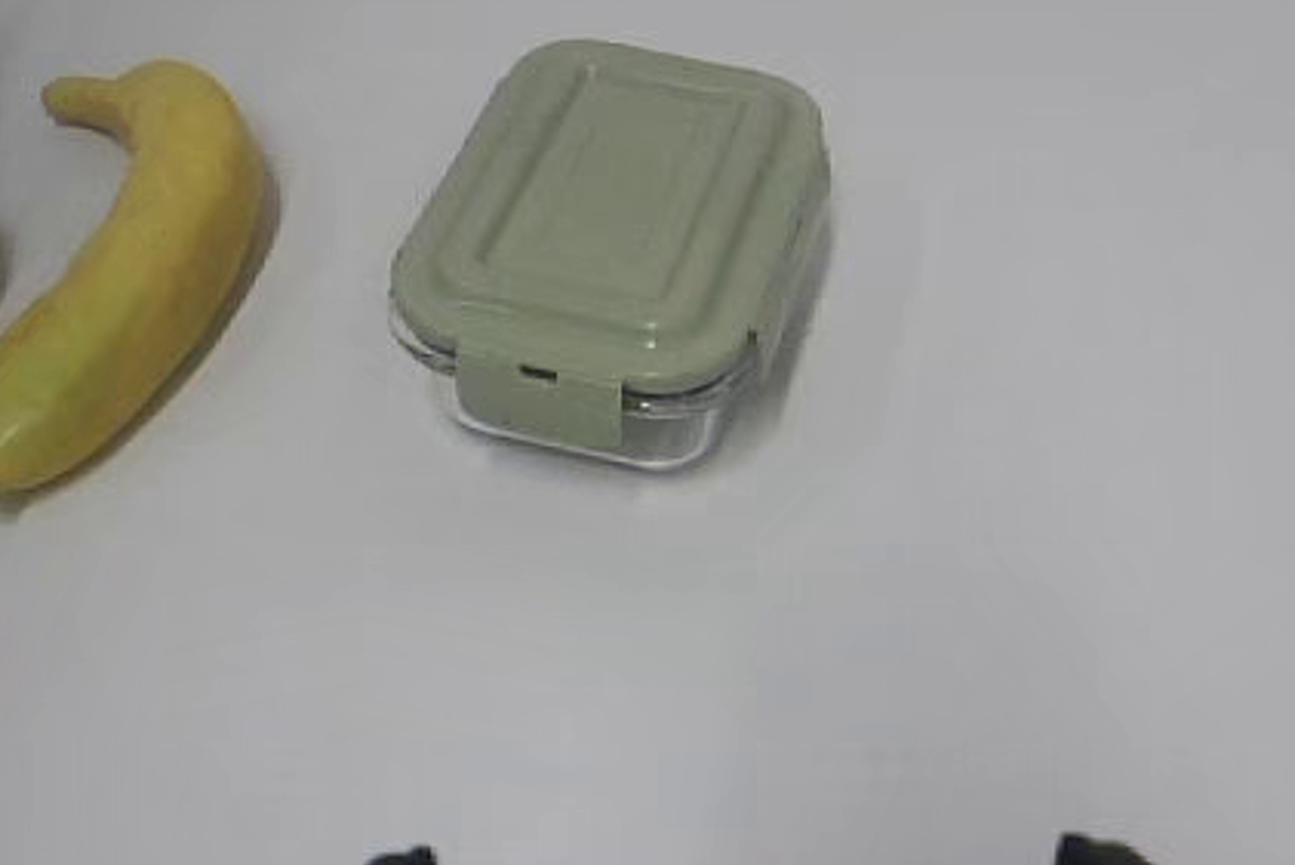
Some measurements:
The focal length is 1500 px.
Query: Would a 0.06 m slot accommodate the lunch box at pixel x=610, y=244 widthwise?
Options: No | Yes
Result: No
